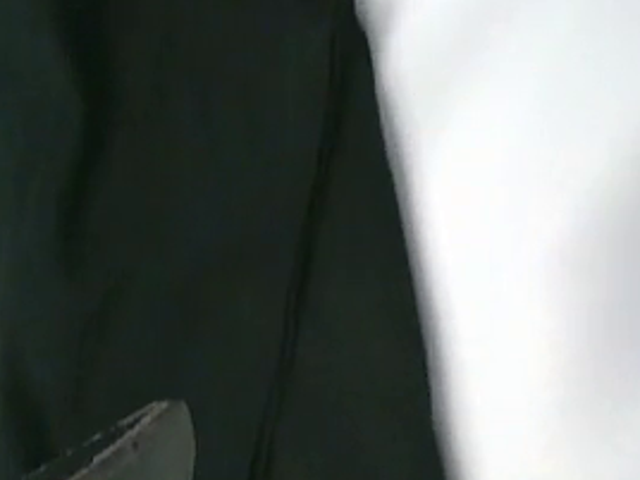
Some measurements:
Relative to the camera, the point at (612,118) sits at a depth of 0.309 meters.
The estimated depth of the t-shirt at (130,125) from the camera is 0.376 meters.
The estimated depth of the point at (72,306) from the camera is 0.387 meters.
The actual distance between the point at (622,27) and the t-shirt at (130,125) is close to 0.190 meters.
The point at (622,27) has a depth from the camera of 0.310 meters.
